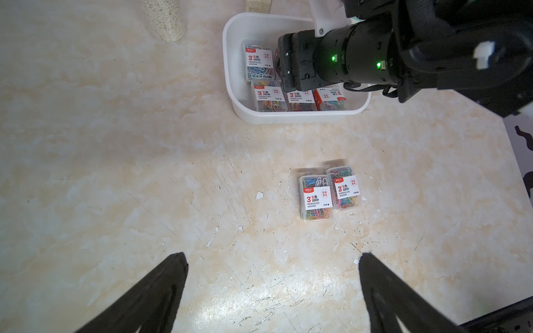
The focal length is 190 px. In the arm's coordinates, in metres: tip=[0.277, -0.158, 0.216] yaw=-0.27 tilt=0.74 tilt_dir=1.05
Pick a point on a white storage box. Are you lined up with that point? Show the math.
White storage box: pixel (248, 25)
Spot straight below the gripper: (239, 229)
Offset right in the image ≈ 0.003 m
Offset up in the image ≈ 0.299 m
Image right, in the arm's axes = (cos(yaw), sin(yaw)) = (cos(-0.27), sin(-0.27)) = (0.964, -0.267)
Image up, in the arm's axes = (-sin(yaw), cos(yaw)) = (0.267, 0.964)
Move = offset right * image right + offset up * image up = 0.003 * (0.964, -0.267) + 0.299 * (0.267, 0.964) = (0.083, 0.287) m
New position = tip + move = (0.277, -0.158) + (0.083, 0.287) = (0.360, 0.129) m
Length of the move = sqrt(0.083^2 + 0.287^2) = 0.299 m
Lined up (within 0.02 m)? 0.299 >= 0.02, so no
